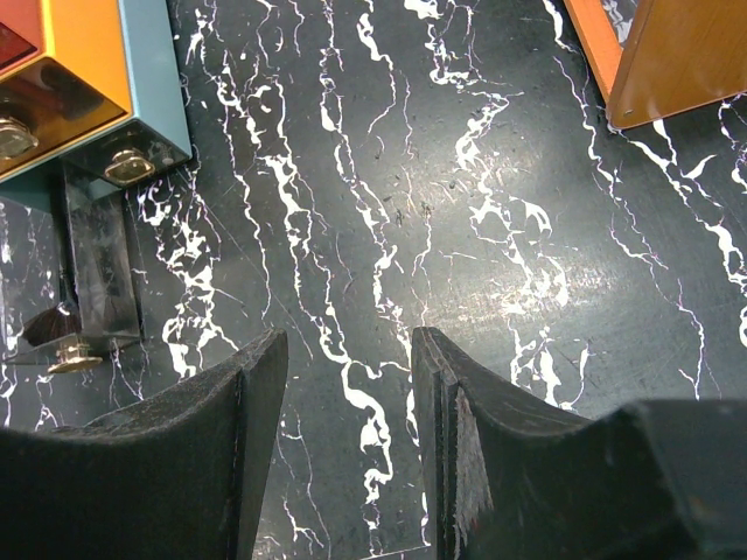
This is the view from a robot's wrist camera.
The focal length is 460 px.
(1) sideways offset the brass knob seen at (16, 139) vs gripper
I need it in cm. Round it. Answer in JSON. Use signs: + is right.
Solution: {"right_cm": -25}
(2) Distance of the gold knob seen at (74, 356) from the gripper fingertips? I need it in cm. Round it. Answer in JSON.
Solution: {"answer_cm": 32}
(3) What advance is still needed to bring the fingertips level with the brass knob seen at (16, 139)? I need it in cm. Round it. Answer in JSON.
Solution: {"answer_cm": 21}
